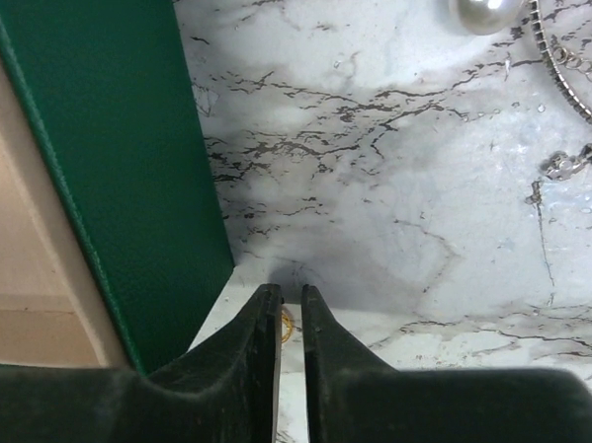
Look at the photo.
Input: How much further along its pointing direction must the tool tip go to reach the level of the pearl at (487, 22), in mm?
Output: 20
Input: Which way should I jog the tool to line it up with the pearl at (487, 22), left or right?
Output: right
